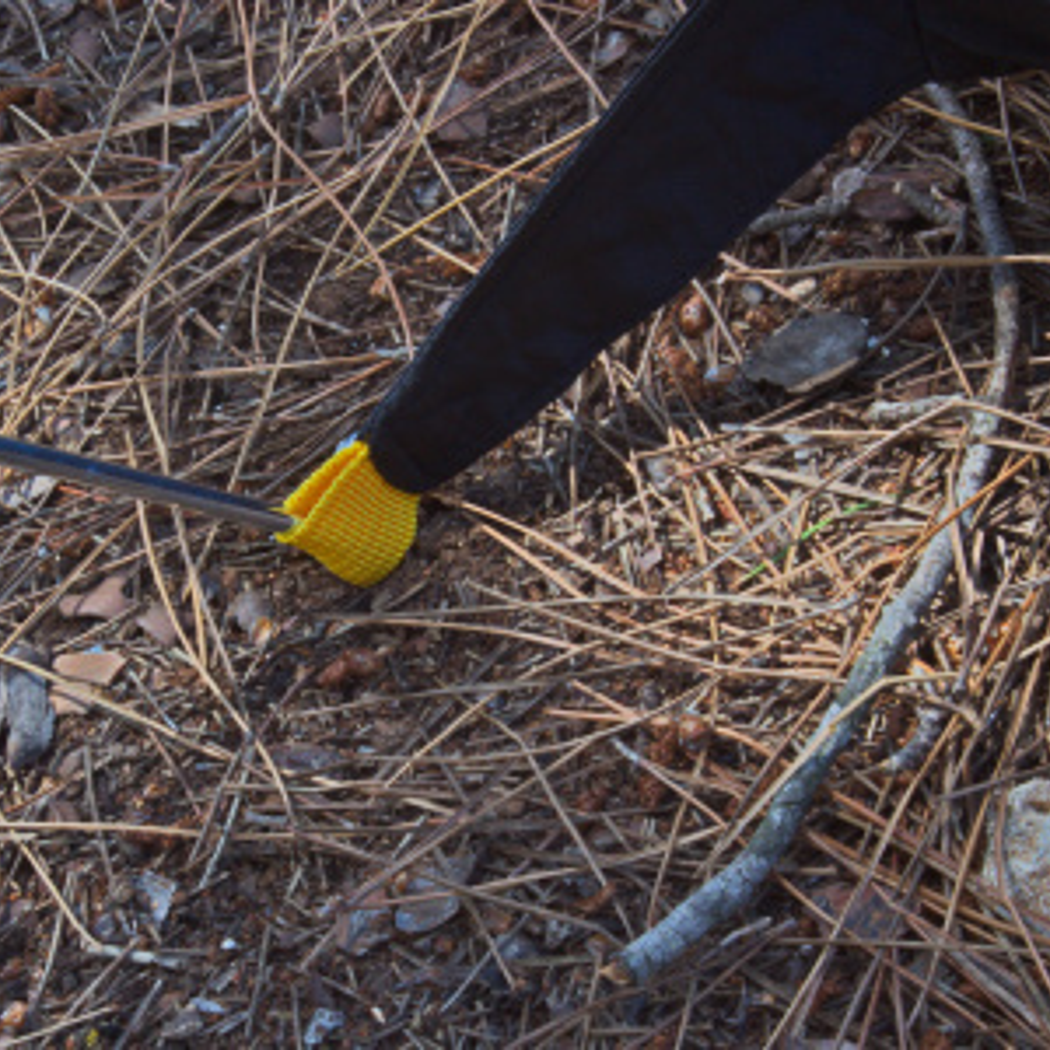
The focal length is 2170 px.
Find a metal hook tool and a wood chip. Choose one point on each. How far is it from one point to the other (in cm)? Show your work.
Metal hook tool: pixel (36, 463), depth ≈ 57.1 cm
Wood chip: pixel (15, 708), depth ≈ 61.8 cm
Gap across the image ≈ 7.0 cm
Depth gap = 61.8 - 57.1 = 4.7 cm
Total distance = √(gap across the image² + depth gap²) = √(7.0² + 4.7²) = 8.4 cm
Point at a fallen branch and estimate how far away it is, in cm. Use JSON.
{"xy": [887, 631], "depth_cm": 56.2}
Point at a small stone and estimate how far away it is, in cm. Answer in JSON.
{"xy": [810, 351], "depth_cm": 62.4}
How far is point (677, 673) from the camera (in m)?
0.587
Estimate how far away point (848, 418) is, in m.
0.616
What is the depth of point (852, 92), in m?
0.602
